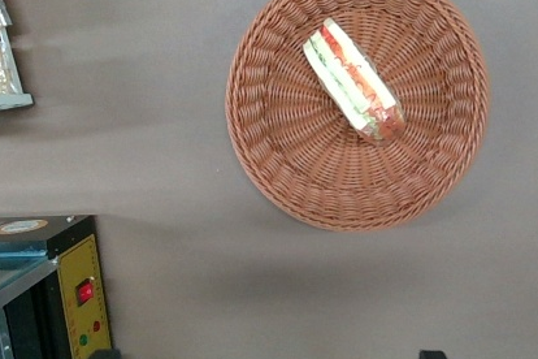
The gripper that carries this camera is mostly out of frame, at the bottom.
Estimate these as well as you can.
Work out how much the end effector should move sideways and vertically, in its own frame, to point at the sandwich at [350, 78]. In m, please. Move the gripper 0.054 meters to the right and 0.112 meters up.
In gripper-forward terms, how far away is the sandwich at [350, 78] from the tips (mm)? Roughly 375 millimeters.
